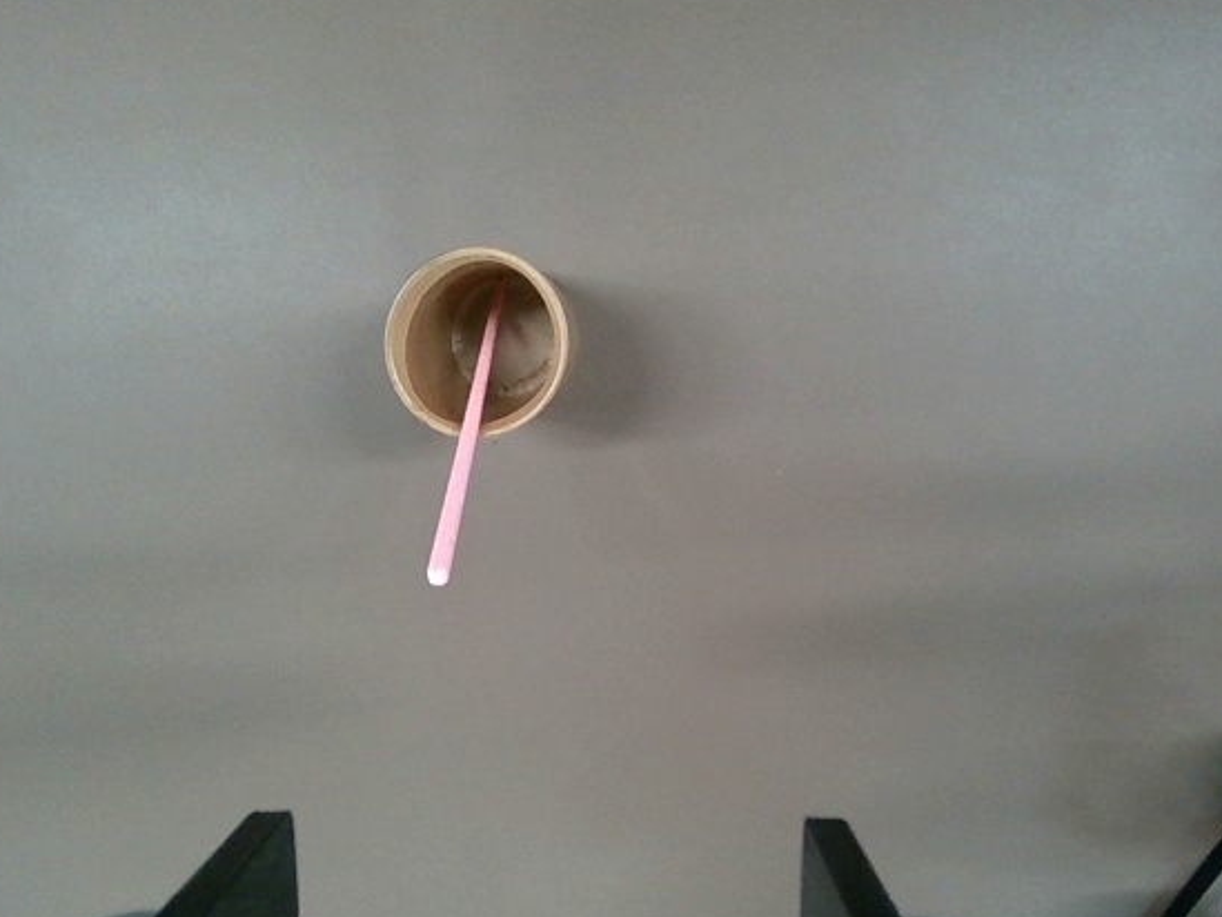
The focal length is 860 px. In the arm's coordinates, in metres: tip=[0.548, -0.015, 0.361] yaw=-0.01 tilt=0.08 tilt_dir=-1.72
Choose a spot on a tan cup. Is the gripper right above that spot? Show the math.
Tan cup: pixel (432, 308)
Going straight down, the gripper lands at: (595, 502)
Offset right in the image ≈ -0.076 m
Offset up in the image ≈ 0.111 m
Image right, in the arm's axes = (cos(yaw), sin(yaw)) = (cos(-0.01), sin(-0.01)) = (1.000, -0.010)
Image up, in the arm's axes = (-sin(yaw), cos(yaw)) = (0.010, 1.000)
Move = offset right * image right + offset up * image up = -0.076 * (1.000, -0.010) + 0.111 * (0.010, 1.000) = (-0.075, 0.112) m
Goal = tip + move = (0.548, -0.015) + (-0.075, 0.112) = (0.473, 0.097) m
Distance to move = sqrt((-0.075)^2 + 0.112^2) = 0.135 m
Lined up (within 0.02 m)? 0.135 >= 0.02, so no
